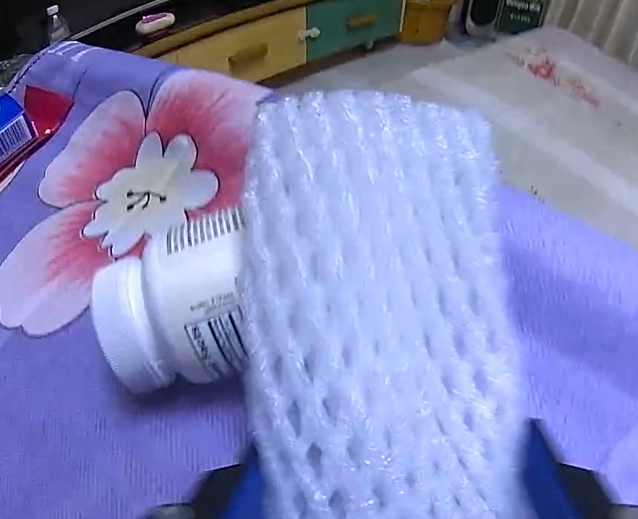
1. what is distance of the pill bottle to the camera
approximately 11.3 cm
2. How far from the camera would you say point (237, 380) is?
approximately 14.0 cm
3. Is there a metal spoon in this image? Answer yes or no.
no
